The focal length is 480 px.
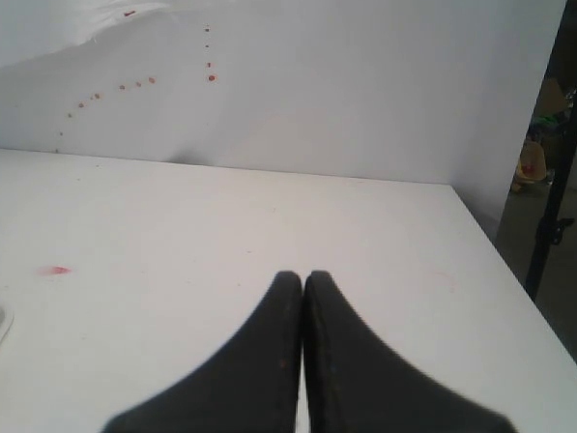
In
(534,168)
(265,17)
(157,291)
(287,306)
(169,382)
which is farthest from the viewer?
(534,168)

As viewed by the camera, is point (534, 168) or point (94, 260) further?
point (534, 168)

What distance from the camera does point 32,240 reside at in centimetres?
51.1

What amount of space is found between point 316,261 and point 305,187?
0.619 feet

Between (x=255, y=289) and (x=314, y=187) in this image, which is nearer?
(x=255, y=289)

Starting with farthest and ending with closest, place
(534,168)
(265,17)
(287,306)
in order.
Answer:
(534,168) > (265,17) > (287,306)

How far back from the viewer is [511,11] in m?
0.59

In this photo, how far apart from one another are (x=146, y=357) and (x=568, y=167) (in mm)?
651

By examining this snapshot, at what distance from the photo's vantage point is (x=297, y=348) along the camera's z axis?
0.303ft

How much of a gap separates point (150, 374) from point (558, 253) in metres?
2.00

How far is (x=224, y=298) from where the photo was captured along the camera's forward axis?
44.8cm

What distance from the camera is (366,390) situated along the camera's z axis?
0.07 metres

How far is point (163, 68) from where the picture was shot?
2.133 ft

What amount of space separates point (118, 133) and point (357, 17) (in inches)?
14.83

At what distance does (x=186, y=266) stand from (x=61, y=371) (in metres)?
0.16

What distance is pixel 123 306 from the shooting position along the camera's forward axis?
428 mm

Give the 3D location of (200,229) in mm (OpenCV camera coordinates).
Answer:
(-102, 15, 557)

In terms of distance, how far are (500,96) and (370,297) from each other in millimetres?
369

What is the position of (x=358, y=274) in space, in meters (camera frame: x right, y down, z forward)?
(0.073, 0.060, 0.498)

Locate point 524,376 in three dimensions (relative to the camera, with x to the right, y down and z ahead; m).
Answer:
(0.189, 0.128, 0.388)

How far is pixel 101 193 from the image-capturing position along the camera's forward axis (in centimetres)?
61.9

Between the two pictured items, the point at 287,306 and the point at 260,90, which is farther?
the point at 260,90

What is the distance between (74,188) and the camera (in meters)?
0.62
